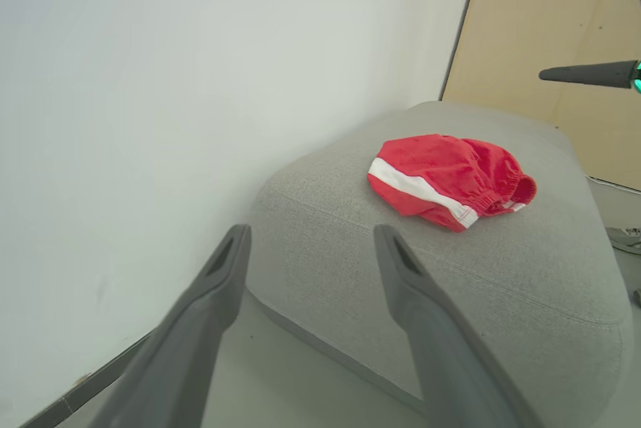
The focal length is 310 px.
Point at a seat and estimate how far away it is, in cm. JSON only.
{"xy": [485, 275], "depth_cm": 36.4}
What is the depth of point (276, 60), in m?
0.575
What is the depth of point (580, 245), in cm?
39.2
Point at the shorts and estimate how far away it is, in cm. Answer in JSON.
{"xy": [453, 178], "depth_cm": 41.3}
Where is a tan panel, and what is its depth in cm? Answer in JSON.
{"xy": [548, 20], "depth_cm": 130.7}
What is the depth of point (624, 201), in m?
1.306
